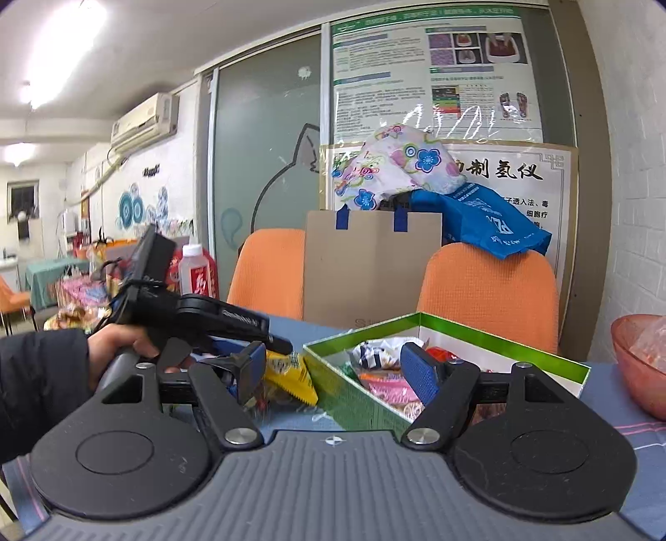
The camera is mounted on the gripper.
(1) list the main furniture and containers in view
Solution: table, orange chairs, open box, cardboard box or bag, bowl
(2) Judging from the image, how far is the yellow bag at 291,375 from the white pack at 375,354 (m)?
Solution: 0.093 metres
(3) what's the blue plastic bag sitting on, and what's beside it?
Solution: It's on top of the brown cardboard box or bag, next to a floral patterned cloth item.
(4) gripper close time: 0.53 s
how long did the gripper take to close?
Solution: The gripper took 0.53 s to close.
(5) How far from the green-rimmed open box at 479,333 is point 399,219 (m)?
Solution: 0.519 metres
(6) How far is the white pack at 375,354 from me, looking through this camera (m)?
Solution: 0.325 metres
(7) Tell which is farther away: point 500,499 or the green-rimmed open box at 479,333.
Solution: the green-rimmed open box at 479,333
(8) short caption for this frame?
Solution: Gripper facing a snack box on a table
